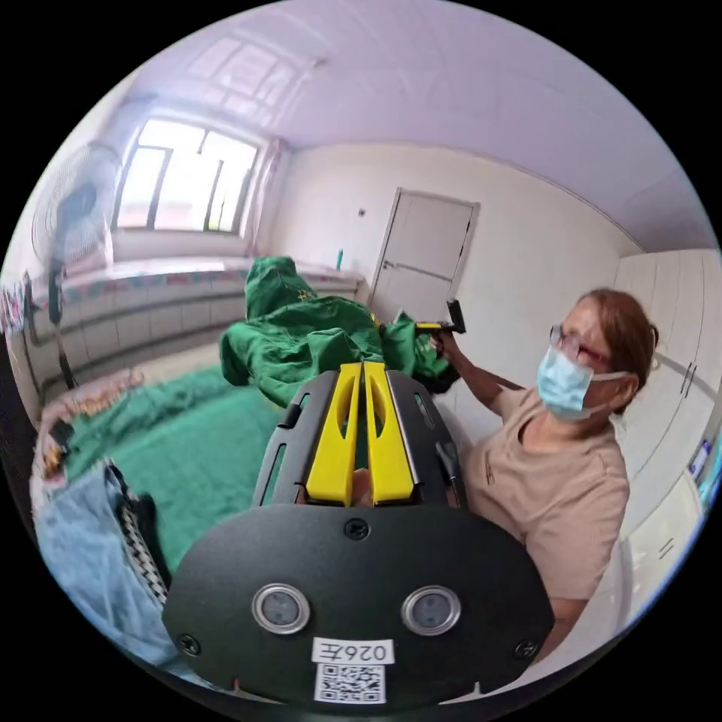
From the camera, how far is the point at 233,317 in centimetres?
169.2

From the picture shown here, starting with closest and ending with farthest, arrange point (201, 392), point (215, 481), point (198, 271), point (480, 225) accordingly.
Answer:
1. point (215, 481)
2. point (201, 392)
3. point (198, 271)
4. point (480, 225)

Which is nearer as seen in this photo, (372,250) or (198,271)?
(198,271)

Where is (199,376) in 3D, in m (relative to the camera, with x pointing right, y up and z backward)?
(-0.714, -0.034, -0.759)

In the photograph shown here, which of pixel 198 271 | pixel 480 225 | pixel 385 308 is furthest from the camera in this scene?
pixel 385 308

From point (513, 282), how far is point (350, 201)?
2.90 metres

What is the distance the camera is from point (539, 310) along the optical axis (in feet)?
7.58

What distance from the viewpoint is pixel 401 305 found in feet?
10.73

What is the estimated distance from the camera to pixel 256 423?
0.66 meters

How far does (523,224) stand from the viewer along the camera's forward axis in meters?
2.05

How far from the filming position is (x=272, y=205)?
3.28m

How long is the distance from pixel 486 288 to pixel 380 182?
2410 millimetres

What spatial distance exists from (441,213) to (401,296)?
1.47 metres

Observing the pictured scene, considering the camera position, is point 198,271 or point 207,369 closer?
point 207,369

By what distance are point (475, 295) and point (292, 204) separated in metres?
3.77

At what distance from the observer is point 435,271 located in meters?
2.89

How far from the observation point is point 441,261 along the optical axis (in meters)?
2.80

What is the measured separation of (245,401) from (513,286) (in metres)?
3.30

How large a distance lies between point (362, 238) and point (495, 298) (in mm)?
2297

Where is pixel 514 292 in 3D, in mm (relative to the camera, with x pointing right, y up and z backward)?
(2119, 1070, -2419)

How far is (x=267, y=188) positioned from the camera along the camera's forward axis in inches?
116.25

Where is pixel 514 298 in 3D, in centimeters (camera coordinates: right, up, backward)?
(211.4, 97.8, -245.0)
